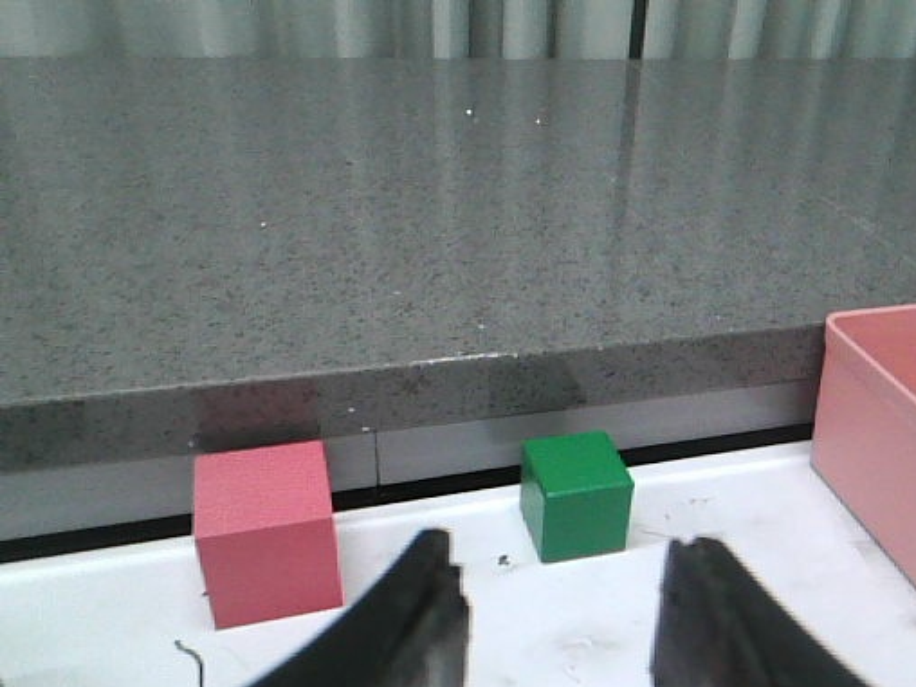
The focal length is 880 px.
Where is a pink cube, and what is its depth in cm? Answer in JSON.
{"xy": [262, 509], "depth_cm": 40.4}
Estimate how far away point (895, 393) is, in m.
0.458
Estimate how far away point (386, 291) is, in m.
0.515
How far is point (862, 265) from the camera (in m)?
0.595
